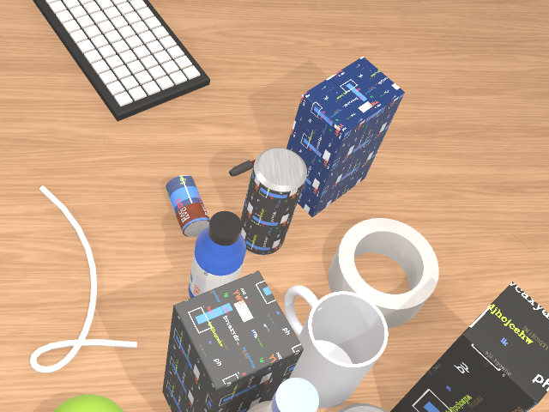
(1) Tell me how much more distant the box at 341,130 is than the point at 521,399. Give it in centimeters. Leave out the unit.
Solution: 17.1
(2) distance camera the point at 179,206
Give it in centimeters. Leave out the unit.
Solution: 82.5
(3) Does the point at 277,376 lie beyond 100 centimeters of the camera? Write 1 for yes and 0 for no.
Solution: 0
